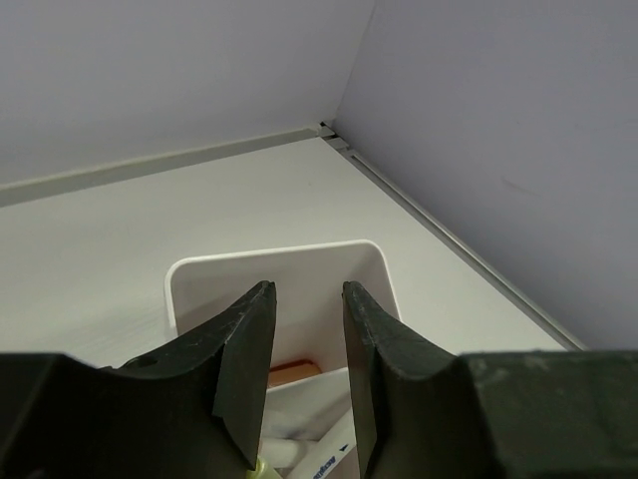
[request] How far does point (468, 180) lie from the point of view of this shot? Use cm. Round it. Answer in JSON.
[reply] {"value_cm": 45}
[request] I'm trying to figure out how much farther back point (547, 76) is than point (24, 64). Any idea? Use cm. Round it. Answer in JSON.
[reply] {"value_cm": 8}
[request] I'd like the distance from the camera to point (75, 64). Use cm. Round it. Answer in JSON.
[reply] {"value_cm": 30}
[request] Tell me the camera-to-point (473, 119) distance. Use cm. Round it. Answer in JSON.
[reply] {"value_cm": 42}
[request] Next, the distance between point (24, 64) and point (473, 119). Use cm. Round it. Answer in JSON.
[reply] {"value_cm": 40}
